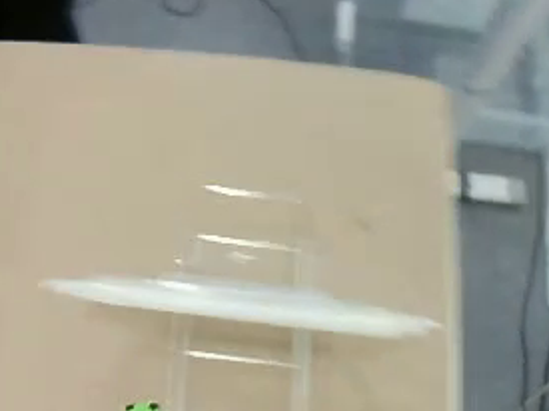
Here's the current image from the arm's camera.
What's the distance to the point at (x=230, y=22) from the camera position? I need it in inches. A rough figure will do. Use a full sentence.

From where the picture was taken, the point at (x=230, y=22) is about 69 inches away.

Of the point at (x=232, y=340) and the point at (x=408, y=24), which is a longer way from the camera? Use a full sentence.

As for the point at (x=232, y=340) and the point at (x=408, y=24), the farther away is the point at (x=408, y=24).

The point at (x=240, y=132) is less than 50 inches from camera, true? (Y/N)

Y

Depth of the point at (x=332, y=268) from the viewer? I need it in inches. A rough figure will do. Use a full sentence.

The camera is separated from the point at (x=332, y=268) by 23 inches.

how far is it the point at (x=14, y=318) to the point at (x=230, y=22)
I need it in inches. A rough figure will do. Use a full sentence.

The Euclidean distance from the point at (x=14, y=318) to the point at (x=230, y=22) measures 52 inches.

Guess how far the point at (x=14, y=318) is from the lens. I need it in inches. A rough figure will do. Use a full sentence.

From the viewpoint of this photo, the point at (x=14, y=318) is 21 inches away.

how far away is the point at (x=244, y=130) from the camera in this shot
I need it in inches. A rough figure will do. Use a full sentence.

The z-distance from the camera to the point at (x=244, y=130) is 25 inches.

